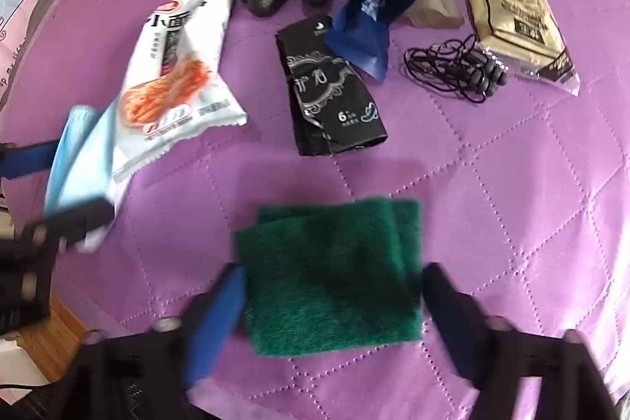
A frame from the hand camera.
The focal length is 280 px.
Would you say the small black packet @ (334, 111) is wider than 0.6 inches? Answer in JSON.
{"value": true}

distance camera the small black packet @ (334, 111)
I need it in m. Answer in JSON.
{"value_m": 0.114}

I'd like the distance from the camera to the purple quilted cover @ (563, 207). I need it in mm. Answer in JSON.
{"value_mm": 117}

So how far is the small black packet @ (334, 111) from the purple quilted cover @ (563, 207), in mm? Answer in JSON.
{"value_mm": 131}

